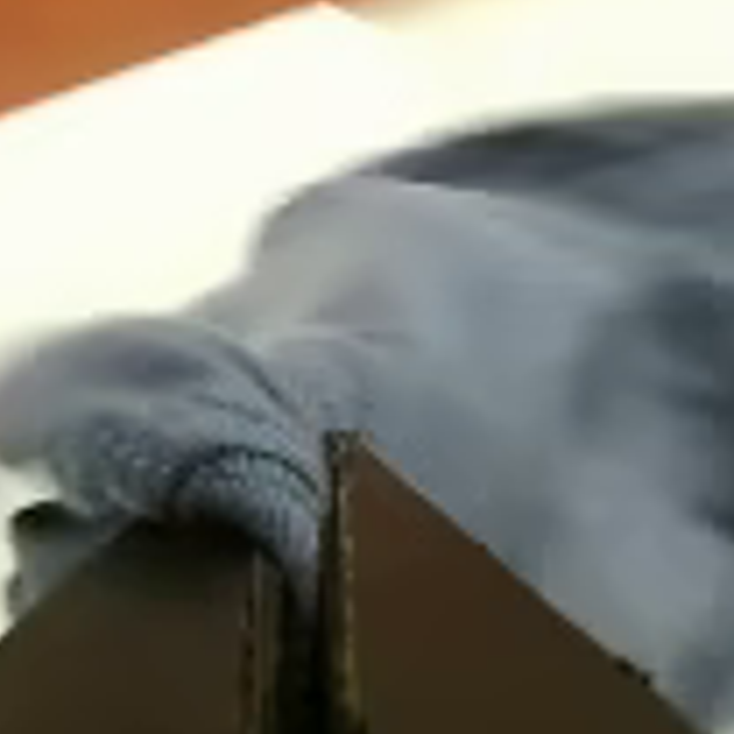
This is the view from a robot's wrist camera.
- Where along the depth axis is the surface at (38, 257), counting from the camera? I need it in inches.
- Looks like 28.8in.
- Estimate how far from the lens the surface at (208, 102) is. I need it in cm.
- About 80.3cm from the camera.
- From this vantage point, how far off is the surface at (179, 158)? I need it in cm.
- Depth: 78.0cm.
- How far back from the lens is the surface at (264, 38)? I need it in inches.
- That's 32.9in.
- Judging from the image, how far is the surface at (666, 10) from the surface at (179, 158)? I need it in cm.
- Around 32.7cm.
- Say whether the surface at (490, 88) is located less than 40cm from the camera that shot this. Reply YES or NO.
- NO
